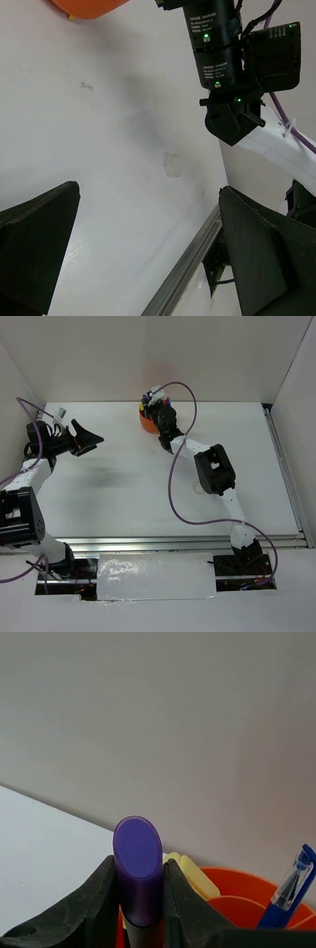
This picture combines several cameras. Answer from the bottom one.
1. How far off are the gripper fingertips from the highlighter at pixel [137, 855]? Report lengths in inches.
1.0
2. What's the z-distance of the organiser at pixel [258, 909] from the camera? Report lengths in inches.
8.1
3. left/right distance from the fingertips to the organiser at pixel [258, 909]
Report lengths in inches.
right by 2.5
